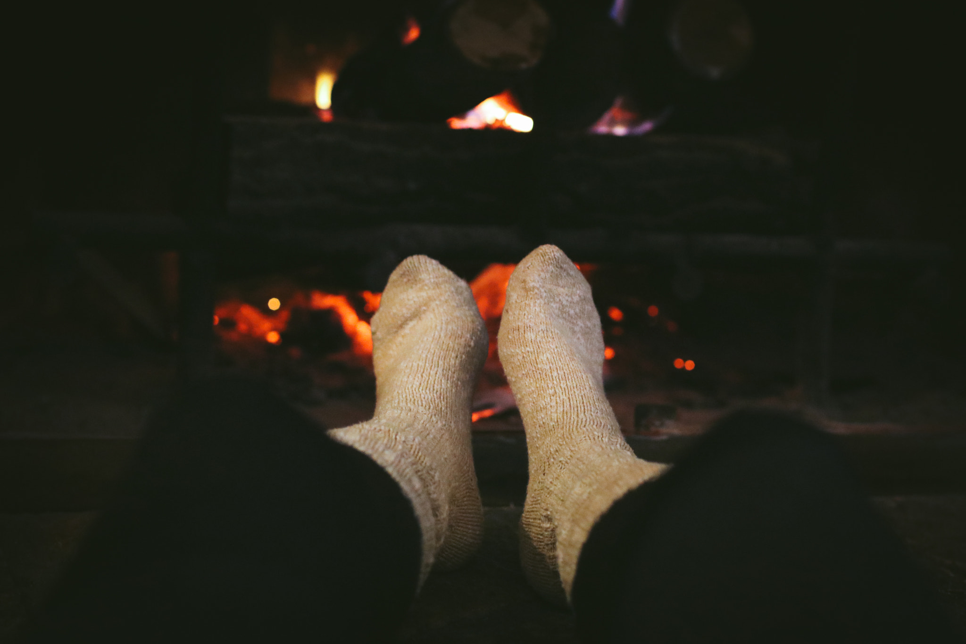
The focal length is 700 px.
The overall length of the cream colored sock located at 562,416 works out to 24.0 cm.
